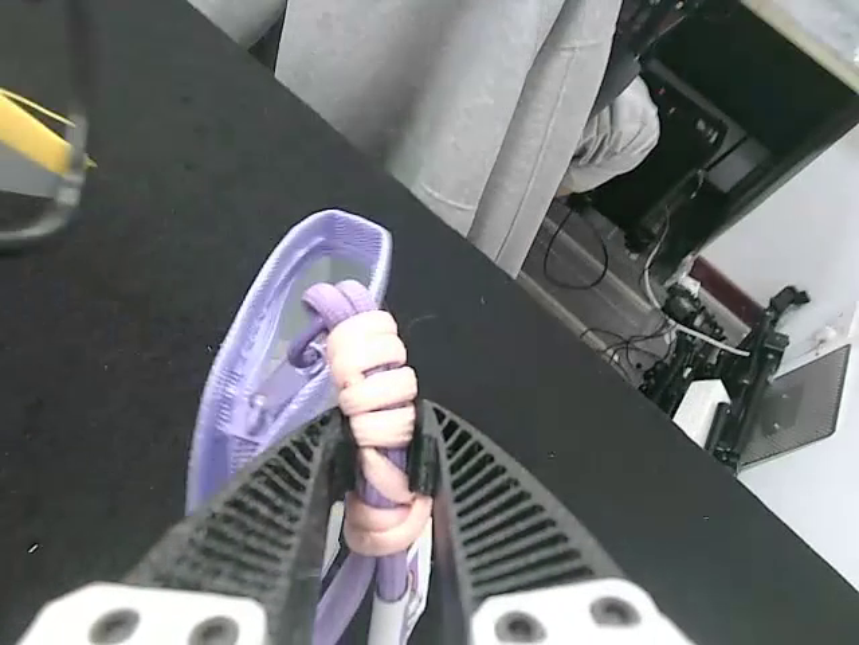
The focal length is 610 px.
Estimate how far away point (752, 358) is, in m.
1.29
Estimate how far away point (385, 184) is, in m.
0.49
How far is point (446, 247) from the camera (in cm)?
48.4
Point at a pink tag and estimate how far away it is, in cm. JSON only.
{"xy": [377, 383], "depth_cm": 13.1}
